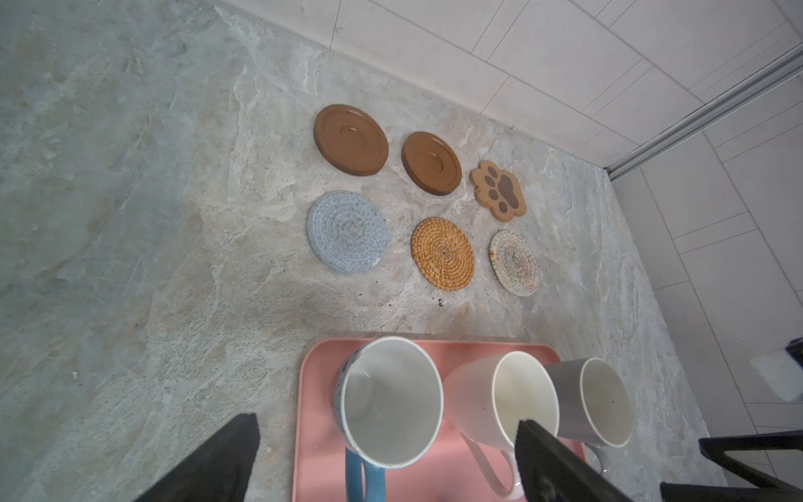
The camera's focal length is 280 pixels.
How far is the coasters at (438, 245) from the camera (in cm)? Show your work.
Physical size ~ 10.9 cm
Edge pixels: (424, 220), (463, 288)
Apparent size = sqrt((463 - 424)**2 + (288 - 220)**2) = 78 px
Distance from the camera = focal length * physical size / apparent size = 280 * 10.9 / 78 = 39.1 cm
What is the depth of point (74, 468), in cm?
20.1
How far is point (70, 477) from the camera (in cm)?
19.9
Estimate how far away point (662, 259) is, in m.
0.675
